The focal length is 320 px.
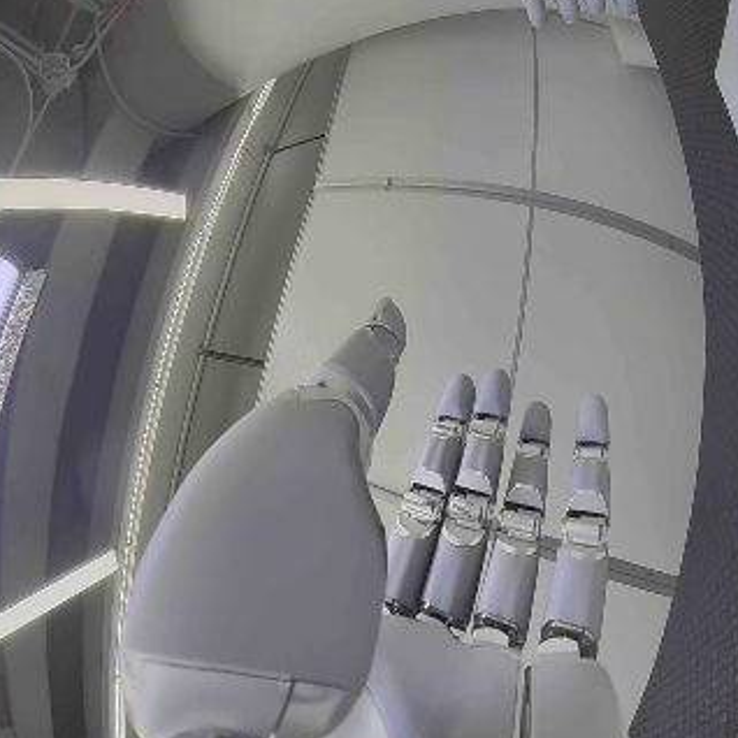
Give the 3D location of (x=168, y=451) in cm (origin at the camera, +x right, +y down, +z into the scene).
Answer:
(-101.7, 30.5, 138.6)

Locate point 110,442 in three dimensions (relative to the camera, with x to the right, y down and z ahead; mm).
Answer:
(-1371, 259, 1323)

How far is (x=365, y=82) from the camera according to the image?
4.572ft

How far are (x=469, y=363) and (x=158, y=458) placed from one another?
4.787ft

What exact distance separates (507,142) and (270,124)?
1.407 meters

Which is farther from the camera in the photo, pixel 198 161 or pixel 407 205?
pixel 198 161

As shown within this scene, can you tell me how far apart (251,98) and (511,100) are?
129.6cm

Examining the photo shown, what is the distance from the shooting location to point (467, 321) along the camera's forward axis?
38.08 inches

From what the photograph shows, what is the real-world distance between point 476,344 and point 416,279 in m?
0.278

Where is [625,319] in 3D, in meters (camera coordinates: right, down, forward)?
(0.764, -0.149, 0.780)

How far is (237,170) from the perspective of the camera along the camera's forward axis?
1.603 m

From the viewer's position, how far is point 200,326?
60.21 inches

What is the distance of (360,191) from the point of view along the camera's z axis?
4.152ft

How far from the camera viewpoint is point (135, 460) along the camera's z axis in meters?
1.208

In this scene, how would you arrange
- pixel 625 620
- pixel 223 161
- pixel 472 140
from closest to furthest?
pixel 625 620
pixel 472 140
pixel 223 161

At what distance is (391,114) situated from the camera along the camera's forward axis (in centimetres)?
127.8

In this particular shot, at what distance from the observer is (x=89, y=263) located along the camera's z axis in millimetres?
1247

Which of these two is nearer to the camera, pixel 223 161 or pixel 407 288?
pixel 407 288

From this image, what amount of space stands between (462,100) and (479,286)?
27.43 inches

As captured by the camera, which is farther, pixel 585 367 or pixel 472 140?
pixel 472 140

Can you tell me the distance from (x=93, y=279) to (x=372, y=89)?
1.585 m

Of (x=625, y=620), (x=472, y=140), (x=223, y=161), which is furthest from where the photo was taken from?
(x=223, y=161)

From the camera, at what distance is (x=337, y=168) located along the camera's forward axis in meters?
1.345
